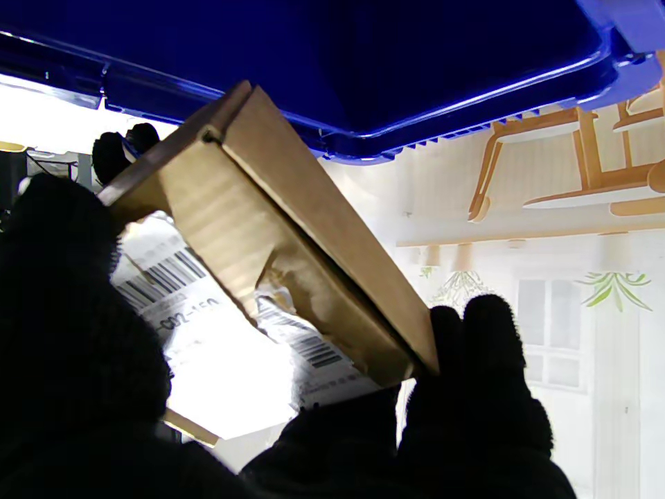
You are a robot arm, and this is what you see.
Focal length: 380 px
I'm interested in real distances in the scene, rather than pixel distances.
As the crow flies, the spot at pixel (x=382, y=91) to the spot at pixel (x=162, y=31) is 13.9 cm.
Of the spot at pixel (x=162, y=31) and the spot at pixel (x=555, y=274), the one with the larger depth is the spot at pixel (x=555, y=274).
The distance between the lens and the spot at pixel (x=582, y=99) is 18.1 cm.
Seen from the camera, the spot at pixel (x=559, y=156) lies at a depth of 58.0 cm.
